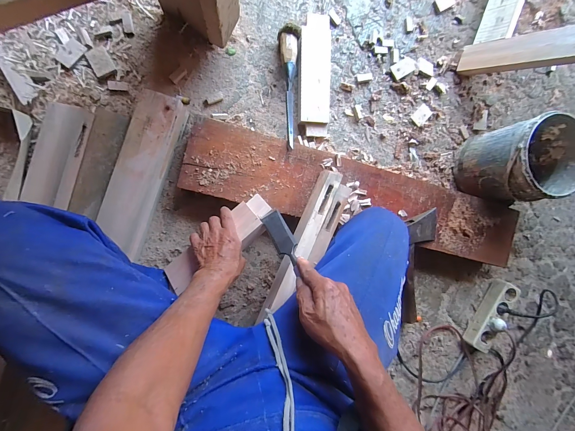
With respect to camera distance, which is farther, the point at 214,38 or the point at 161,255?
the point at 161,255

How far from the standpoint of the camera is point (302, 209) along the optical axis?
58.4cm

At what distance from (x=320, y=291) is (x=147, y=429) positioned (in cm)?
22.5

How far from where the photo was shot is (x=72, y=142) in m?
0.49

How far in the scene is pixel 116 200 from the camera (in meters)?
0.51

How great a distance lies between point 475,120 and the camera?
28.84 inches

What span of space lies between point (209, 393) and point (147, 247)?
0.36 metres

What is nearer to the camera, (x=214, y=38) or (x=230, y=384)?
(x=230, y=384)

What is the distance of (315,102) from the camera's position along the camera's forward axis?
62.6 cm

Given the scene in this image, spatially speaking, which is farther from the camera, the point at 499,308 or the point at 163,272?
the point at 499,308

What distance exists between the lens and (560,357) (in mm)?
834

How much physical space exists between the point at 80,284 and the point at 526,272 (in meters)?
1.05

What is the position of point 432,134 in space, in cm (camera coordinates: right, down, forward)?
(38.3, -21.3, 71.1)

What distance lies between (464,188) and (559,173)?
18.7 centimetres

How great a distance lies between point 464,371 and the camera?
760 millimetres

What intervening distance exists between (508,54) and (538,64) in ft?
0.22

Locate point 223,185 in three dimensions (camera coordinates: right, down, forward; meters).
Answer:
(-0.132, -0.061, 0.551)

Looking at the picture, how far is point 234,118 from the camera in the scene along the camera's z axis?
0.61m

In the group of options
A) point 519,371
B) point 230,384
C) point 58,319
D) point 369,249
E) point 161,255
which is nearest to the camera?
point 58,319

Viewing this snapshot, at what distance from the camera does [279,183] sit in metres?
0.57

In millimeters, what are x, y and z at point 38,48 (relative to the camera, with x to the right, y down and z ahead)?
(-469, -314, 506)

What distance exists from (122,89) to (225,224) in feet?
1.16

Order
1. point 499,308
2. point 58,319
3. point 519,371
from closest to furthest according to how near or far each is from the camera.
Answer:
point 58,319 < point 499,308 < point 519,371
